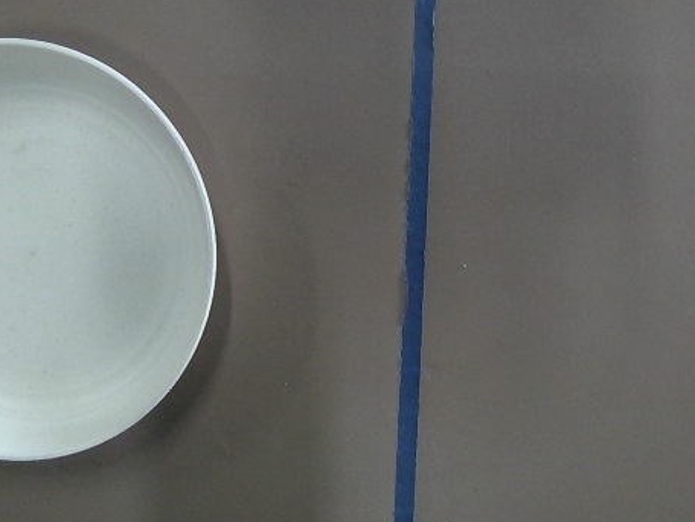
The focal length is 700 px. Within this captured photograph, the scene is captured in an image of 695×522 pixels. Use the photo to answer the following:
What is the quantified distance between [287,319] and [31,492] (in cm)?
16.9

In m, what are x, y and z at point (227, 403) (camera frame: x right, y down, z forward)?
(-0.062, 0.074, 0.368)

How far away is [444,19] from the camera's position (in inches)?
13.44

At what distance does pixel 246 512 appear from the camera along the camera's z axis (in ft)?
1.206

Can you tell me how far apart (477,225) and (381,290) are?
0.189ft

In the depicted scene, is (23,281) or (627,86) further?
(23,281)

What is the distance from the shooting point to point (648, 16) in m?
0.329

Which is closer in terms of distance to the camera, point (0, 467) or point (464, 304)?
point (464, 304)

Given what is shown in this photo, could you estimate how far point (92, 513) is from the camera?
1.247 ft

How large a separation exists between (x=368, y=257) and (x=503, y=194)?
0.242 ft

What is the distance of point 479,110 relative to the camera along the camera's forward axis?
342 millimetres

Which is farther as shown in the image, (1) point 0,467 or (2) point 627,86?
(1) point 0,467

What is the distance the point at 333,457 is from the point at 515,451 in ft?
0.304

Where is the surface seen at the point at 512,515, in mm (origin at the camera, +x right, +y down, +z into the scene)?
(83, 128, 350)

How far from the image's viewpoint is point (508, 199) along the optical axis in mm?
342

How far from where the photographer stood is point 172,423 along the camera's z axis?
373 mm

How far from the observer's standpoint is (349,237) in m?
0.354

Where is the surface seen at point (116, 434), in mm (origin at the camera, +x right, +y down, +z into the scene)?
(-122, 92, 379)

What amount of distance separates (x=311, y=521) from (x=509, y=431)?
112 millimetres

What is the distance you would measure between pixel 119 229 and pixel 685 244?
0.920ft

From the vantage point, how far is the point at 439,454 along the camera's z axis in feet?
1.159
